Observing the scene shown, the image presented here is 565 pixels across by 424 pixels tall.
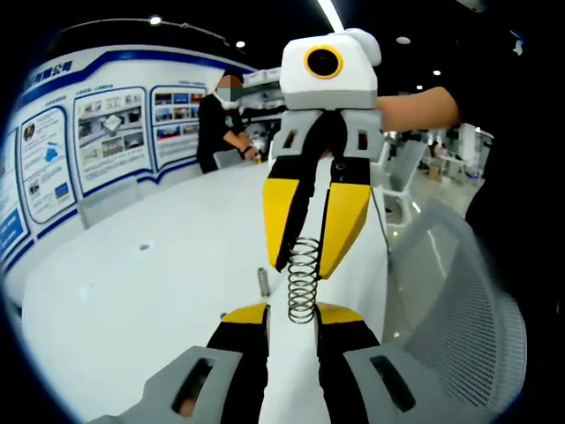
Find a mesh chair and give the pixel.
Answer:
[450, 292]

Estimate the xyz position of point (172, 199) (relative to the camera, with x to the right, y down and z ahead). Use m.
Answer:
(-0.565, -0.086, 0.798)

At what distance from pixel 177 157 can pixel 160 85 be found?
104.7 cm

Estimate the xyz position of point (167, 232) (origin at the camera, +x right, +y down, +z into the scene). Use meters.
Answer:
(-0.374, 0.050, 0.497)

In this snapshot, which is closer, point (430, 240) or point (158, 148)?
point (430, 240)

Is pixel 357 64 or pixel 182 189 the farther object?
pixel 182 189

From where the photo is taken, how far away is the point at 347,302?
27.3 cm

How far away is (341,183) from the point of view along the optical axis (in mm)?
90

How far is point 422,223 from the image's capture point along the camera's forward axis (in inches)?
11.70

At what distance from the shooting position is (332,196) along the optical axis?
88 millimetres

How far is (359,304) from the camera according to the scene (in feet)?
0.87

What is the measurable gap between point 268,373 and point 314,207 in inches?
20.58

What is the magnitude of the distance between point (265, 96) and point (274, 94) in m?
0.21

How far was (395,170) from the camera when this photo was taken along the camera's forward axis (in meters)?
1.30

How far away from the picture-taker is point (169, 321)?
0.747ft

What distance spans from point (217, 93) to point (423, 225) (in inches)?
63.31

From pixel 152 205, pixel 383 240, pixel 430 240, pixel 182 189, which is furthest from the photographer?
pixel 182 189

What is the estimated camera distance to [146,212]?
660 millimetres
